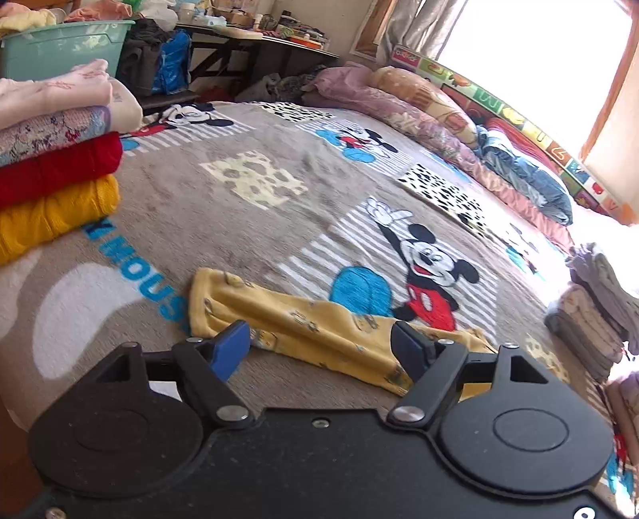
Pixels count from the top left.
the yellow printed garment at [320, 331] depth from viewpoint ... 25.2 cm
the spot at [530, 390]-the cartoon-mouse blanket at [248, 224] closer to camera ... the spot at [530, 390]
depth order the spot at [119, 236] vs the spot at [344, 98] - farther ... the spot at [344, 98]
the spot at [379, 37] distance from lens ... 135.4 cm
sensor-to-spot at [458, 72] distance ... 128.3 cm
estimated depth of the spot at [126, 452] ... 4.0 cm
